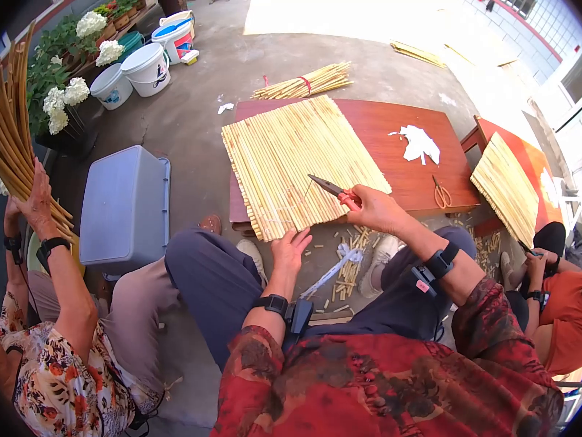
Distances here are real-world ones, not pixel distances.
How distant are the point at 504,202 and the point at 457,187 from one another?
0.735ft

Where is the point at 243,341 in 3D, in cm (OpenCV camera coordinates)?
(-7.5, 19.3, 30.7)

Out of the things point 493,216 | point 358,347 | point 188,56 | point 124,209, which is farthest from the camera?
point 188,56

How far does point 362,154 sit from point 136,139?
1.059m

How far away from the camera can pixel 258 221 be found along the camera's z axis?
541mm

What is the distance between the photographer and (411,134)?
2.273 ft

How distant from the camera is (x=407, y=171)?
0.666m

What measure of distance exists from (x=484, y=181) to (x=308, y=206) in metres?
0.674

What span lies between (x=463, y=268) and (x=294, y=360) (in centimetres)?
30.9

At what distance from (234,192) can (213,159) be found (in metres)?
0.346

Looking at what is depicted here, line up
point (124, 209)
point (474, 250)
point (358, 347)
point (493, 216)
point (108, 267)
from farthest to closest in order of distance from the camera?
1. point (493, 216)
2. point (108, 267)
3. point (124, 209)
4. point (474, 250)
5. point (358, 347)

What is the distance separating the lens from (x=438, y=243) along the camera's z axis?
29.1cm

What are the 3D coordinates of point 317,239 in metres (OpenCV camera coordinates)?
(0.094, 0.072, 0.780)

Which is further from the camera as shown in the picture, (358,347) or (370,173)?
(370,173)

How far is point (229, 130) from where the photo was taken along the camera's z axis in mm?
662

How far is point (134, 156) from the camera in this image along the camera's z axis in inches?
25.35

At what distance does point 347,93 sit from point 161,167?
963mm

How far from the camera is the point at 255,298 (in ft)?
1.333

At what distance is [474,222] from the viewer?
81.2cm

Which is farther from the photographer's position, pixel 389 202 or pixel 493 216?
pixel 493 216

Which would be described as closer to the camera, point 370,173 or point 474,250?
point 474,250

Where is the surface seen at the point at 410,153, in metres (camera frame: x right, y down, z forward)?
(0.415, -0.224, 0.678)

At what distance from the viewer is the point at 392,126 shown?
71.5cm
